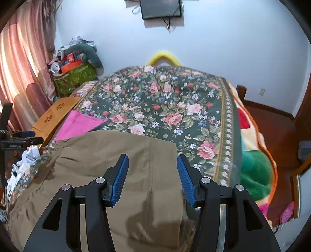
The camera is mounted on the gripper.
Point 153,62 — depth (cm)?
123.1 centimetres
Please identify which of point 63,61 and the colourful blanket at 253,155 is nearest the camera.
the colourful blanket at 253,155
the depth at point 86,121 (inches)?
18.5 inches
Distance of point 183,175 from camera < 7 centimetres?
no
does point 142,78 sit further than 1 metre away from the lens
no
